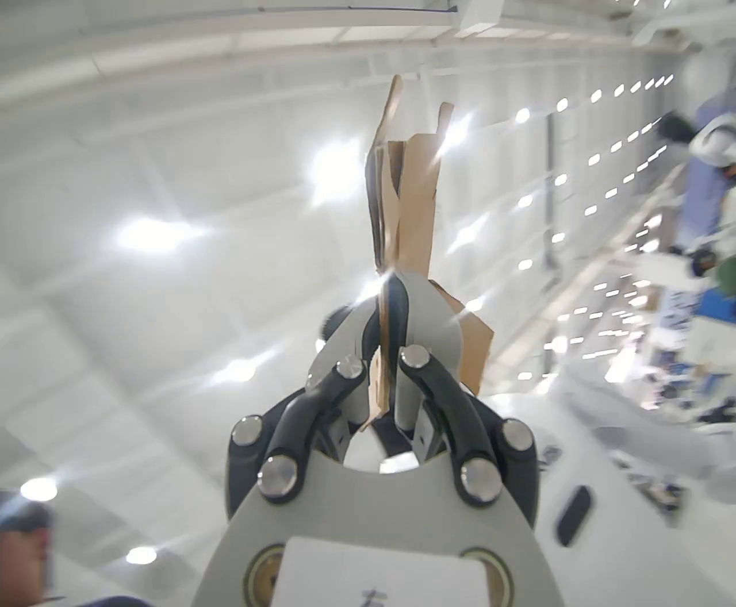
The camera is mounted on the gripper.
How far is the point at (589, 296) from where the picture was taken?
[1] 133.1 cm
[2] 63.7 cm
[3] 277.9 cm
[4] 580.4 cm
4
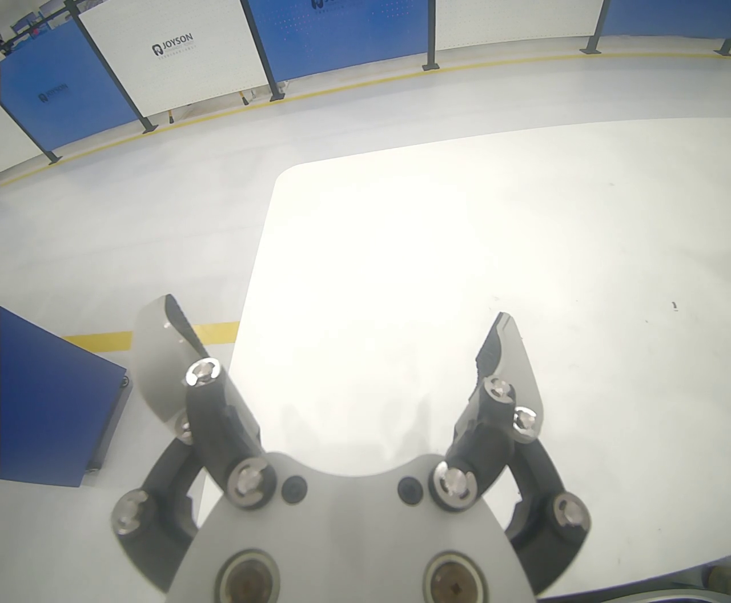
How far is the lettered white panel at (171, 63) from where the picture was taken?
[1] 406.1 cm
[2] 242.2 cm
2
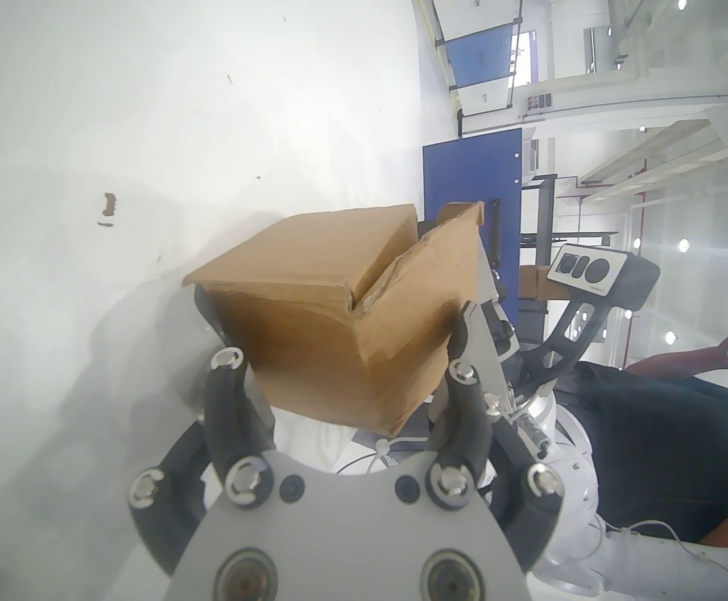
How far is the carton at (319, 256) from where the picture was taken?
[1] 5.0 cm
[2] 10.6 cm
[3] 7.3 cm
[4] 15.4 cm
2
